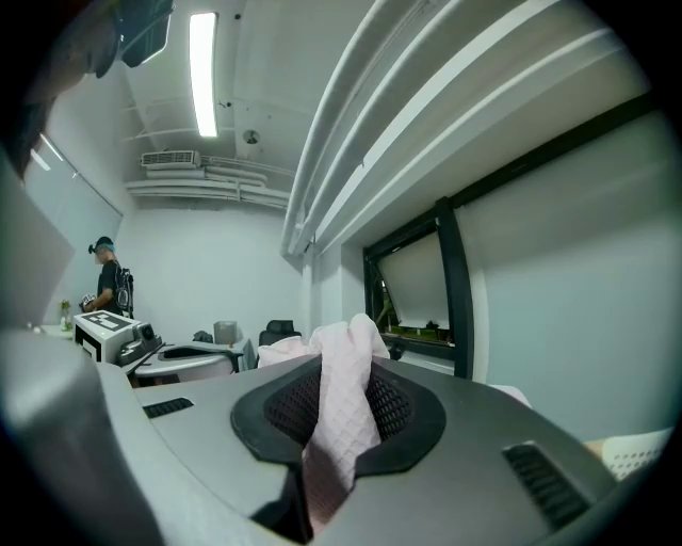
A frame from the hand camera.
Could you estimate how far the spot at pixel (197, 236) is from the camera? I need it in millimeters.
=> 1879 millimeters
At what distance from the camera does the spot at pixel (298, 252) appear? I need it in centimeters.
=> 223.2 centimeters
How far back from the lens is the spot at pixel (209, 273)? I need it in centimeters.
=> 188.1 centimeters
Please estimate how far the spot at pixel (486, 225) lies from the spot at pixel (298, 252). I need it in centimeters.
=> 208.4 centimeters
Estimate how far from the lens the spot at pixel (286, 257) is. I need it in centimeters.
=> 236.9 centimeters
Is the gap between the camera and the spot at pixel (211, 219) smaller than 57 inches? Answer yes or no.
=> No
